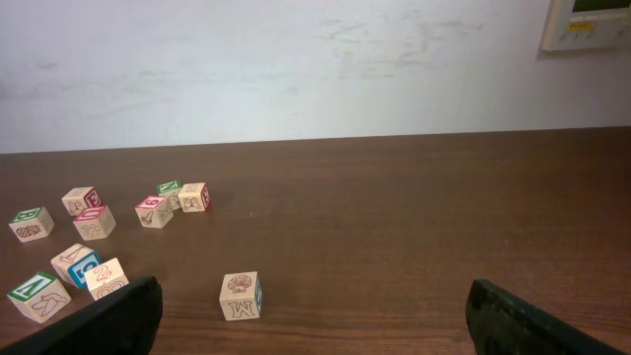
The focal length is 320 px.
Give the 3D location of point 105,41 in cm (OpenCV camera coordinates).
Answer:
(-36.7, -23.9, 56.2)

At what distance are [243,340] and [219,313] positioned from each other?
0.040 meters

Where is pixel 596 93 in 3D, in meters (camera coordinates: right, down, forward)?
(0.498, -0.146, 0.556)

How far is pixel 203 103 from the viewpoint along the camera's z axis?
60.8cm

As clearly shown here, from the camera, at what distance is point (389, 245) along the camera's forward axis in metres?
0.357

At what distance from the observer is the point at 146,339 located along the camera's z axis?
8.7 centimetres

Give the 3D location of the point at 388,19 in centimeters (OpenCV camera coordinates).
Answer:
(12.4, -25.5, 51.6)

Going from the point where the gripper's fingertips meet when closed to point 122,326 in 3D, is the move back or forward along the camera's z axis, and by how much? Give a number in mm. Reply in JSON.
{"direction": "back", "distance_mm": 18}

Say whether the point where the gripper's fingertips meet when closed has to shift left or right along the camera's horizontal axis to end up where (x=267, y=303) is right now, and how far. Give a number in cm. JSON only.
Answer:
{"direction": "left", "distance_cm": 4.2}

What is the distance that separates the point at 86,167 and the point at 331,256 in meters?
0.524

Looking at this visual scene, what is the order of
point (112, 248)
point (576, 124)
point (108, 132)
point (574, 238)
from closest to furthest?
point (574, 238)
point (112, 248)
point (576, 124)
point (108, 132)

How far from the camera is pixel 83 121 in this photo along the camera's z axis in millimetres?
643

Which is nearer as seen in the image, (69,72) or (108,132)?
(69,72)

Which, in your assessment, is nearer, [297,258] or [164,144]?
[297,258]

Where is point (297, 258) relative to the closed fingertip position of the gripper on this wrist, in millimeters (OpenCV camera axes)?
(-17, 55, 254)

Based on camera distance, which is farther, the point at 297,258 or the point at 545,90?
the point at 545,90

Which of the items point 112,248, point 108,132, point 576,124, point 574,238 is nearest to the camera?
point 574,238

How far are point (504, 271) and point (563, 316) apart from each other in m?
0.056

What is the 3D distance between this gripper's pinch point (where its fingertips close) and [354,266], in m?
0.249

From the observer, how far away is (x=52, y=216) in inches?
17.99

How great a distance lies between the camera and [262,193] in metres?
0.471

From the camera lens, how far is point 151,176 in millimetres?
546

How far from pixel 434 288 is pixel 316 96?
398mm

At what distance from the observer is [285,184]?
0.486m

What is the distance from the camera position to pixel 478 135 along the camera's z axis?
589 millimetres

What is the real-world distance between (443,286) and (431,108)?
379mm

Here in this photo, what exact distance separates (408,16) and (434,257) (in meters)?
0.388
